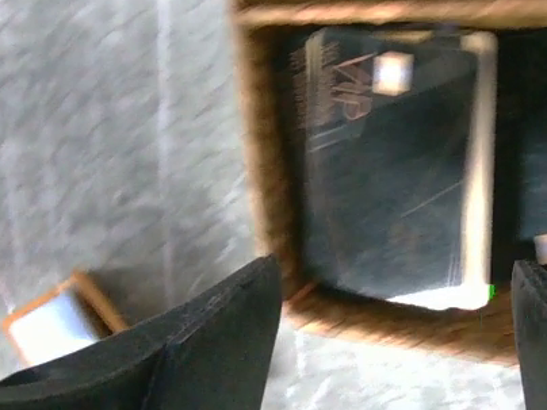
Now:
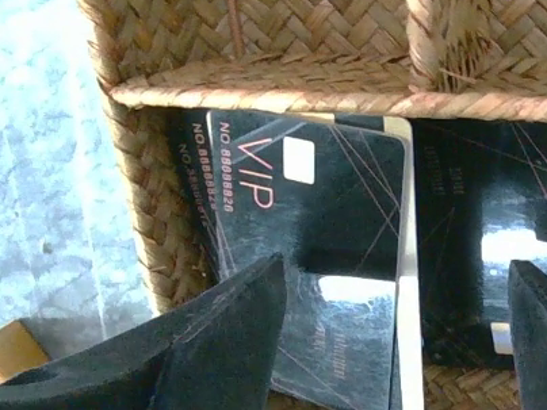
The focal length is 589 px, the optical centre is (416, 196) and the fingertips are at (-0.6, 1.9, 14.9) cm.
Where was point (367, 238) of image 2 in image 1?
[443, 145]
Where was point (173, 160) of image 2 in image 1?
[272, 86]
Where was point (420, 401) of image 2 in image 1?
[483, 290]
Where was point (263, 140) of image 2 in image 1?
[355, 59]
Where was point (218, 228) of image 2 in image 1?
[308, 143]
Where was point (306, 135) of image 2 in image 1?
[399, 50]
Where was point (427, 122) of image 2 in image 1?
[498, 32]
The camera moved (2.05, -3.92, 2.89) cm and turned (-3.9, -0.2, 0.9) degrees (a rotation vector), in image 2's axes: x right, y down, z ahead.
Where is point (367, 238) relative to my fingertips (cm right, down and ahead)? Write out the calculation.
Match in image 1: (443, 145)
Lens distortion: small
With the camera's turn undone = (443, 145) rotated by (3.9, 0.2, -0.9) degrees = (444, 104)
Parallax in y = 104 − 238 = -134 px
Pixels from centre = 104 − 196 = -92 px
Depth = (focal length × move down − pixels from centre × move ahead) ÷ parallax = (589 × (-3.92) − (-92) × 2.89) ÷ (-134) = (-2308.88 − (-265.88)) ÷ (-134) = -2043 ÷ (-134) = 15.2 cm
Right of the camera = (x − centre x) × depth ÷ focal length = (367 − 416) × 15.2 ÷ 589 = -1.3 cm
Down from the camera = (y − centre y) × depth ÷ focal length = (238 − 196) × 15.2 ÷ 589 = 1.1 cm
Offset = (right, down, depth) − fingertips = (-1.3, 1.1, 15.2) − (-0.6, 1.9, 14.9) = (-0.7, -0.8, 0.3) cm
Would closing now pinch that exact spot? maybe
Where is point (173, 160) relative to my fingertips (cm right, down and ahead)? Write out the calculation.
Match in image 1: (272, 86)
Lens distortion: small
With the camera's turn undone = (272, 86) rotated by (3.9, 0.2, -0.9) degrees = (270, 46)
Parallax in y = 46 − 160 = -114 px
Pixels from centre = 46 − 196 = -150 px
Depth = (focal length × move down − pixels from centre × move ahead) ÷ parallax = (589 × (-3.92) − (-150) × 2.89) ÷ (-114) = (-2308.88 − (-433.5)) ÷ (-114) = -1875.38 ÷ (-114) = 16.5 cm
Right of the camera = (x − centre x) × depth ÷ focal length = (173 − 416) × 16.5 ÷ 589 = -6.8 cm
Down from the camera = (y − centre y) × depth ÷ focal length = (160 − 196) × 16.5 ÷ 589 = -1.0 cm
Offset = (right, down, depth) − fingertips = (-6.8, -1.0, 16.5) − (-0.6, 1.9, 14.9) = (-6.2, -2.9, 1.6) cm
Would closing now pinch that exact spot? no
